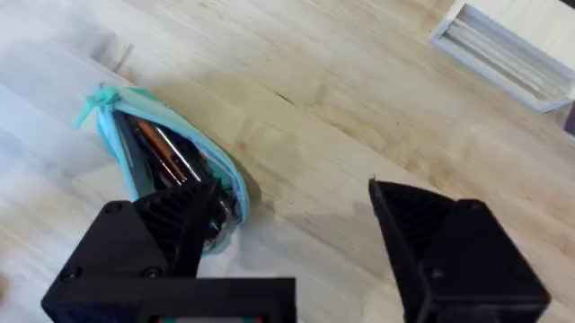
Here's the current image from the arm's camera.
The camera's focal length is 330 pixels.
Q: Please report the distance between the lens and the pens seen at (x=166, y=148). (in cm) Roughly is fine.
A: About 38 centimeters.
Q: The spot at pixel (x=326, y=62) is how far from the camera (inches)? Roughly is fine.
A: The spot at pixel (x=326, y=62) sits about 18 inches away.
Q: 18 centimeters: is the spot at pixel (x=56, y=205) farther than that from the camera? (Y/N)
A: Y
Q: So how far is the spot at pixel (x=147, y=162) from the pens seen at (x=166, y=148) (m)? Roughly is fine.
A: Straight line: 0.03 meters.
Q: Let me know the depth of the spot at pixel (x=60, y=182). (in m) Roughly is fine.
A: That's 0.41 meters.
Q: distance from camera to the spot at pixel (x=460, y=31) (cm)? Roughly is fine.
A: I'd say 45 centimeters.
